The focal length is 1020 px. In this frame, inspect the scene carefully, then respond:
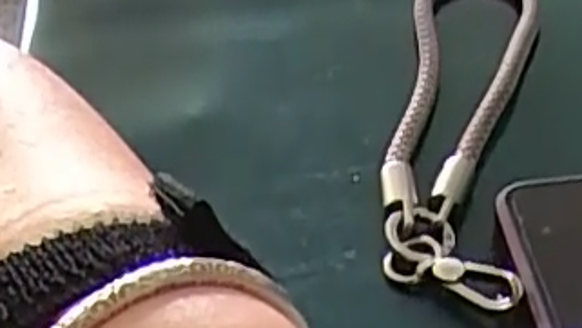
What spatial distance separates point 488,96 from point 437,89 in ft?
0.058

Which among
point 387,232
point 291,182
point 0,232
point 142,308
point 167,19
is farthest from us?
point 167,19

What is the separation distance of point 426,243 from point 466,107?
0.210ft

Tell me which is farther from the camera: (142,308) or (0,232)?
(0,232)

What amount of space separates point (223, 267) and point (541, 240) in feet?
0.470

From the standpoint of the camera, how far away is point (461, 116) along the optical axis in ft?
1.100

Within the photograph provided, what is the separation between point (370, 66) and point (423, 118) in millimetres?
31

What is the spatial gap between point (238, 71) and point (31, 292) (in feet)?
0.731

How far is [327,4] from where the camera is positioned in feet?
1.299

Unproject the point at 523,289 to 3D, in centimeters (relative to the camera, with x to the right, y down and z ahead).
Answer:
(6.2, 3.3, 27.4)

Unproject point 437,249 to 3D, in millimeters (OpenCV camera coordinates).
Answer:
(42, 24, 290)

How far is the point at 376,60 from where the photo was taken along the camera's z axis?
35.9 centimetres

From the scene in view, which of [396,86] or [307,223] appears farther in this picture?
[396,86]

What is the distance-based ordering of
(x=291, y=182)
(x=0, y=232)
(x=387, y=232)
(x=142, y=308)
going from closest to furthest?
(x=142, y=308) < (x=0, y=232) < (x=387, y=232) < (x=291, y=182)

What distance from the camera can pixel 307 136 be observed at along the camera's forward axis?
34.0 cm

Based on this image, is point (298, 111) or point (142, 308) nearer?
point (142, 308)

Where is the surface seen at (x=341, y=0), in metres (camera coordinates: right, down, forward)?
(0.020, -0.064, 0.400)

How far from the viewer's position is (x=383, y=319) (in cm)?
29.3

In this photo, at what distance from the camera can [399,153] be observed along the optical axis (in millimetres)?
320

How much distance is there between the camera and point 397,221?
297mm

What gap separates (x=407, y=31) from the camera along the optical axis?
1.219 feet

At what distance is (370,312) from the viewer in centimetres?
29.3
